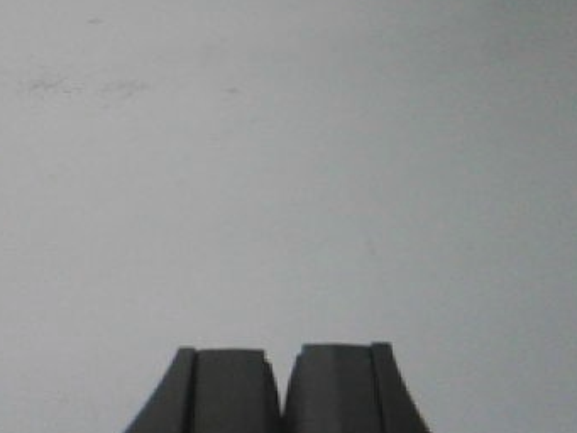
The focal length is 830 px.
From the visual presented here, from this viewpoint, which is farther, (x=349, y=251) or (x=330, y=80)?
(x=330, y=80)

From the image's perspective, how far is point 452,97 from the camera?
2.12m

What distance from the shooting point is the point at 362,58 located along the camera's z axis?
235.4 cm

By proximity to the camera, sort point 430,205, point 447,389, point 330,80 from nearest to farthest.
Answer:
point 447,389
point 430,205
point 330,80

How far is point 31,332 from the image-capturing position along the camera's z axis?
1.44m

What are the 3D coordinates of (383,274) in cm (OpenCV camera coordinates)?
(17.3, 10.7, 152.8)

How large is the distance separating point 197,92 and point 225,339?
1038mm

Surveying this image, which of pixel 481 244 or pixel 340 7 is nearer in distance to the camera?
pixel 481 244

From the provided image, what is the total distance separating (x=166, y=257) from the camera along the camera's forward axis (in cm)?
160.3

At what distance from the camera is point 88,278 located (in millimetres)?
1562

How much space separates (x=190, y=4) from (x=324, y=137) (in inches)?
41.60

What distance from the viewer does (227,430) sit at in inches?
5.02

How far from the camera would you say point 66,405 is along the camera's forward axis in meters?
1.30

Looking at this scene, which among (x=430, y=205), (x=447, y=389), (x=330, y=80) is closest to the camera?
(x=447, y=389)

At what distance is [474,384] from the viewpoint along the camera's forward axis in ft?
4.25

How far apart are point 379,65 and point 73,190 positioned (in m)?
0.94

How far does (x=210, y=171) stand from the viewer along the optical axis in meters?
1.86

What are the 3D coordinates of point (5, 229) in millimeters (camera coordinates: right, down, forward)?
(-578, 26, 1708)

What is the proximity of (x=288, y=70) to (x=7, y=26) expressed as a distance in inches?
39.92

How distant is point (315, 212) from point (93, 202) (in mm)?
478

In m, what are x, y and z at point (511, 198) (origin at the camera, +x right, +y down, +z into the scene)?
(0.459, -0.036, 1.722)

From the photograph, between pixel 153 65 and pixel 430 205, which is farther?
pixel 153 65

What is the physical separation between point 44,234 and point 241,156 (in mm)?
478
